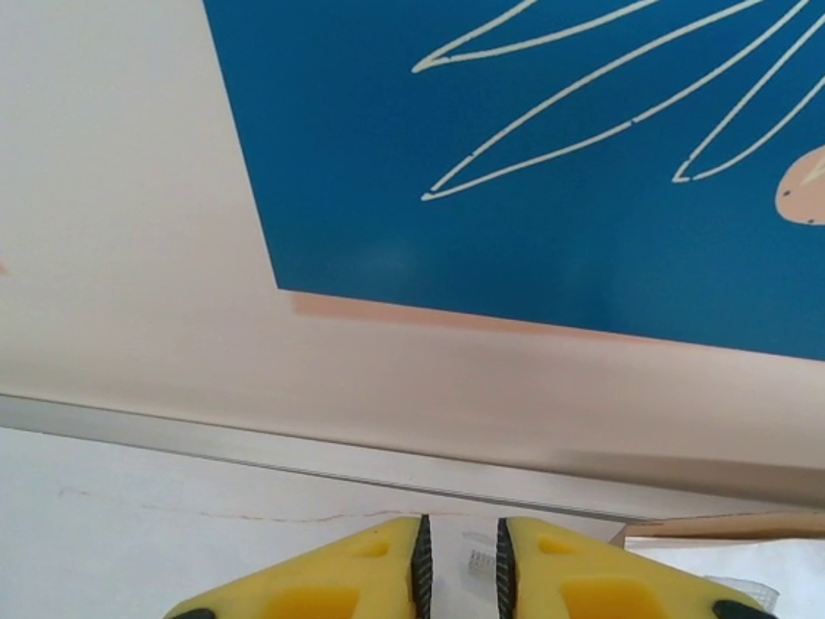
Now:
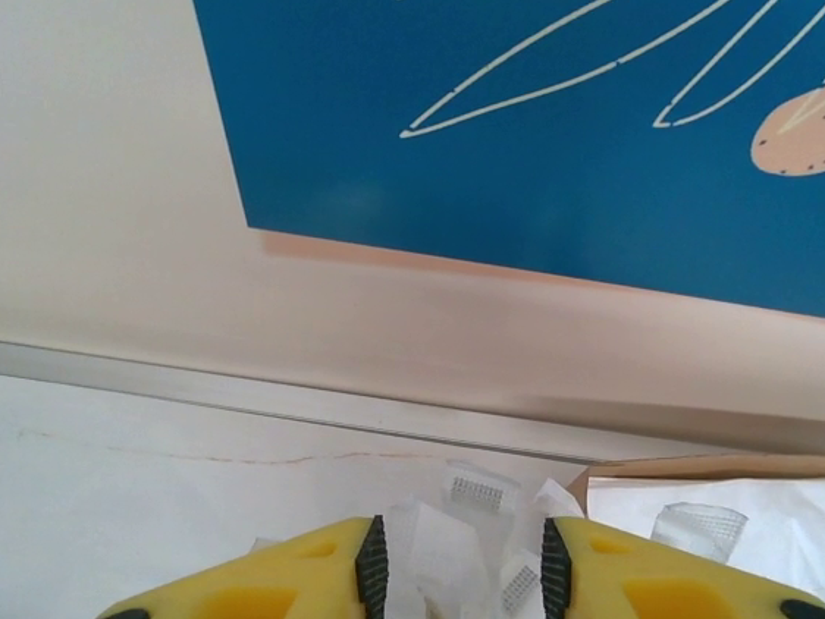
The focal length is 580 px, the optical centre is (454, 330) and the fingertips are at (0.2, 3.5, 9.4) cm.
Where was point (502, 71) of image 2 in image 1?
[519, 134]
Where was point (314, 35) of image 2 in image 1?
[338, 108]
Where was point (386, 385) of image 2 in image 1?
[417, 440]
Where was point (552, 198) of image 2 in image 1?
[576, 254]
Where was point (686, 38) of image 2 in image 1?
[700, 96]
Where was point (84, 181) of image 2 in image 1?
[123, 247]
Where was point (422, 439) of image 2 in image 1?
[454, 496]
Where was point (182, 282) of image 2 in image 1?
[216, 342]
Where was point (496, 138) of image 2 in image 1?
[517, 198]
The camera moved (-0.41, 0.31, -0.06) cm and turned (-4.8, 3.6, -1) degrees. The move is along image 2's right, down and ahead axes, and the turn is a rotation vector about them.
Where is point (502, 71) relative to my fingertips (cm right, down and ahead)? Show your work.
In image 1: (519, 134)
Lens distortion: small
Corrected for the turn = (519, 134) rotated by (4.8, -3.6, 1) degrees = (488, 80)
Disparity in x = 488 - 502 = -14 px
Pixels from centre = 488 - 454 = 34 px
Depth = (focal length · move right - pixels from centre · move ahead) / disparity = (580 · (-0.41) - 34 · (-0.06)) / (-14) = (-237.8 - (-2.04)) / (-14) = -235.76 / (-14) = 16.8 cm
Right of the camera = (x - centre x) · depth / focal length = (502 - 454) · 16.8 / 580 = 1.4 cm
Down from the camera = (y - centre y) · depth / focal length = (71 - 330) · 16.8 / 580 = -7.5 cm
From the fingertips = (right, down, depth) - fingertips = (1.4, -7.5, 16.8) - (0.2, 3.5, 9.4) = (1.2, -11.0, 7.4) cm
Would the fingertips close on that exact spot? no
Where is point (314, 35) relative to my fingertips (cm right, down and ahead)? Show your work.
In image 1: (338, 108)
Lens distortion: small
Corrected for the turn = (338, 108) rotated by (4.8, -3.6, 1) degrees = (299, 44)
Disparity in x = 299 - 314 = -15 px
Pixels from centre = 299 - 454 = -155 px
Depth = (focal length · move right - pixels from centre · move ahead) / disparity = (580 · (-0.41) - (-155) · (-0.06)) / (-15) = (-237.8 - 9.3) / (-15) = -247.1 / (-15) = 16.5 cm
Right of the camera = (x - centre x) · depth / focal length = (314 - 454) · 16.5 / 580 = -4.0 cm
Down from the camera = (y - centre y) · depth / focal length = (35 - 330) · 16.5 / 580 = -8.4 cm
From the fingertips = (right, down, depth) - fingertips = (-4.0, -8.4, 16.5) - (0.2, 3.5, 9.4) = (-4.2, -11.9, 7.1) cm
Would the fingertips close on that exact spot? no
